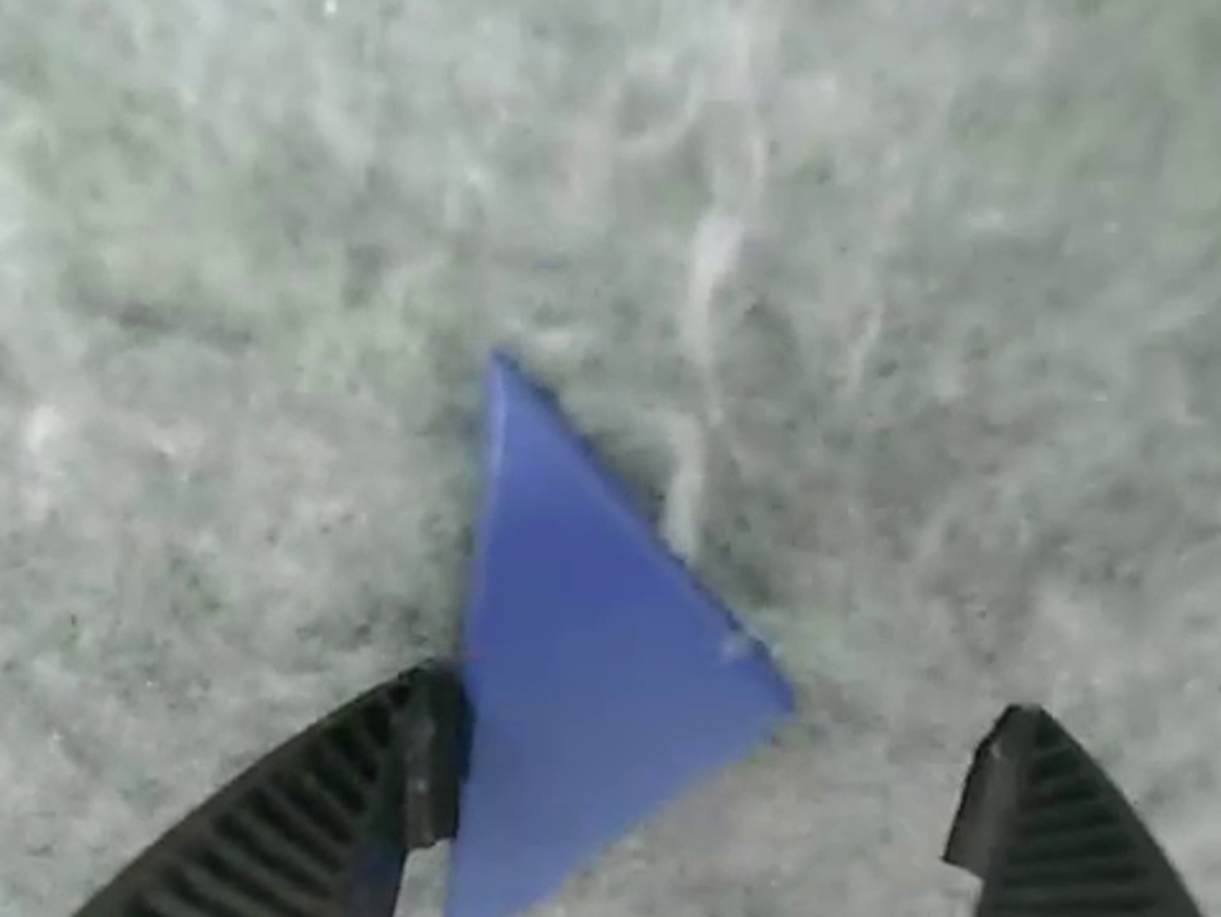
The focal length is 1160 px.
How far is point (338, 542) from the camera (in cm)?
11.8
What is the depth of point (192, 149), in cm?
10.5
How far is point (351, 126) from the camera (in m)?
0.104
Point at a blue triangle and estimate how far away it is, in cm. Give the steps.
Position in the image: (586, 650)
Opposite edges: (461, 655), (783, 674)
Apparent span = √((783 - 461)² + (674 - 655)²) = 323 px
Real span ≈ 3.3 cm
Depth = focal length × real span / apparent span = 1160 × 3.3 / 323 = 11.9 cm
